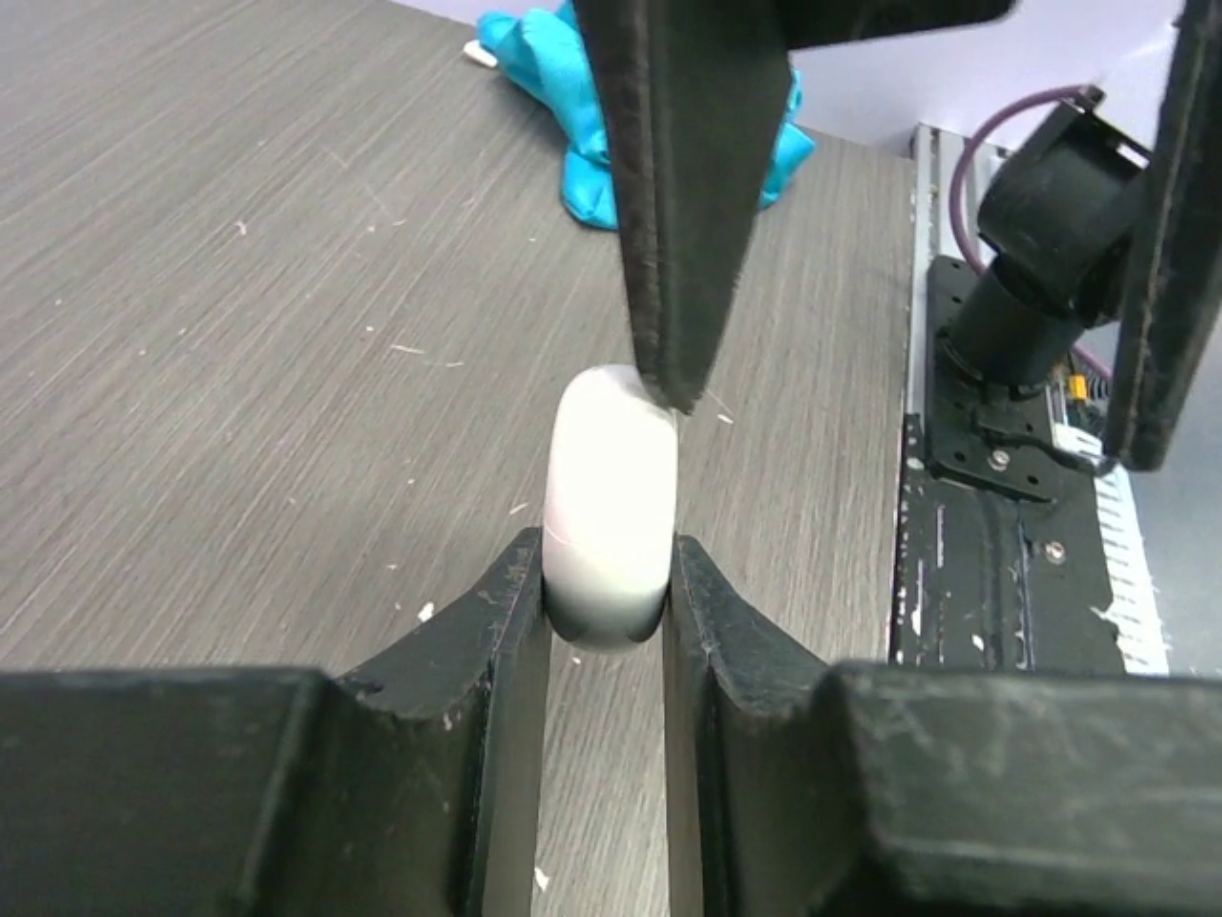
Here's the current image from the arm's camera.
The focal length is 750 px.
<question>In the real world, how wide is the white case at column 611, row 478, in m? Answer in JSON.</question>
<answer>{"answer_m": 0.020}</answer>
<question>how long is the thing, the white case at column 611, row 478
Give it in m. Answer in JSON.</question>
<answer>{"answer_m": 0.045}</answer>
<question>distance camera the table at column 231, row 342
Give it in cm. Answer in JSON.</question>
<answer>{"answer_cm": 37.4}</answer>
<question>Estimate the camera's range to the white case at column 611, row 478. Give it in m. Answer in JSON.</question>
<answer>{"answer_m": 0.113}</answer>
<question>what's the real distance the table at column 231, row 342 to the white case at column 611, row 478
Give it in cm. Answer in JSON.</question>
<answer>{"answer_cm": 32.9}</answer>
